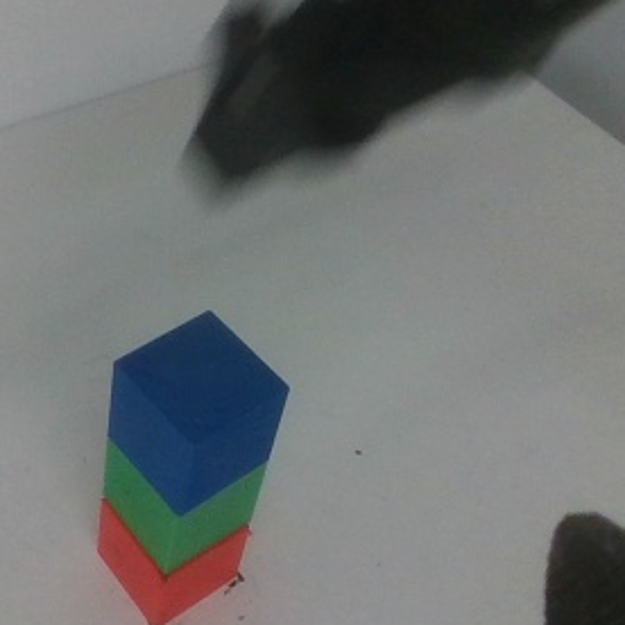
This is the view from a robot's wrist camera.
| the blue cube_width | 67 mm |
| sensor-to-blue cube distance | 394 mm |
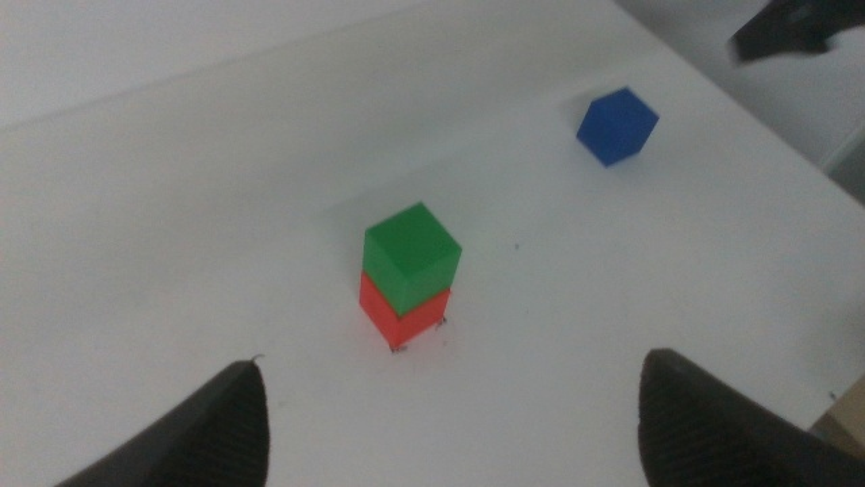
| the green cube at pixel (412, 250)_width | 67 mm |
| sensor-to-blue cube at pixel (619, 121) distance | 606 mm |
